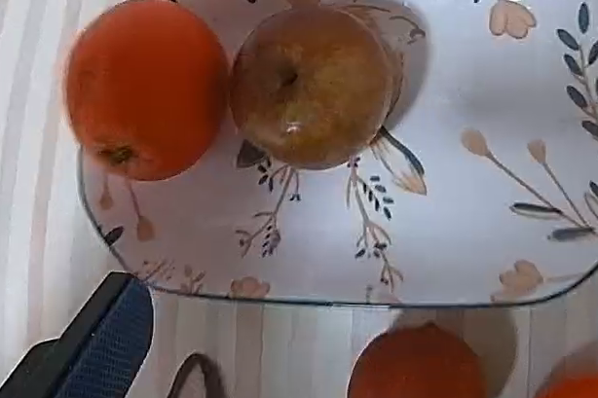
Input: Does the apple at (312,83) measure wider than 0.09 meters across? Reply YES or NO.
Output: NO.
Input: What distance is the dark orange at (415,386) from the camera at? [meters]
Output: It's roughly 0.20 meters from the lens.
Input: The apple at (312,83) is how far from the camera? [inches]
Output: Its depth is about 9 inches.
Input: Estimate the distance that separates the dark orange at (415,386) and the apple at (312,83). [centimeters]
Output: approx 12 centimeters
